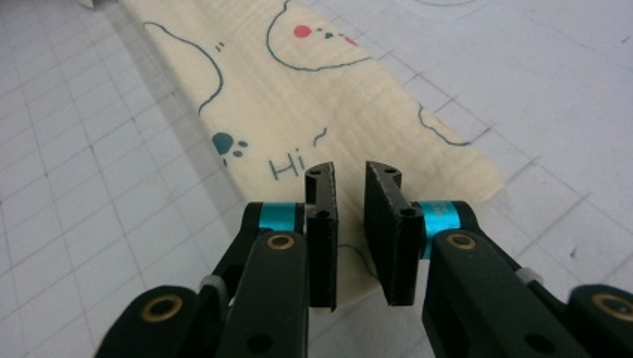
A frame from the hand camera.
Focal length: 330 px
[request] the camera and the spot at x=147, y=221 more than 7cm apart?
[reply] Yes.
[request] In this picture, how far from the camera is the spot at x=562, y=17? (Unit: centimeters)
[reply] 14.5cm.
[request] Which is more close to camera, the spot at x=81, y=60 or the spot at x=433, y=191?
[reply] The spot at x=433, y=191.
[request] distance from the spot at x=433, y=191 to the spot at x=147, y=221? (Unit: centimeters)
[reply] 11.2cm.
[request] Please report the distance between the lens and the spot at x=344, y=272. (Unit: centimeters)
[reply] 9.6cm.
[request] Along the viewing direction, how far away is the spot at x=362, y=239? (Unit: centimeters)
[reply] 9.8cm.
[request] What's the z-distance of the spot at x=309, y=94 from the camera? (Unit: centimeters)
[reply] 14.1cm.
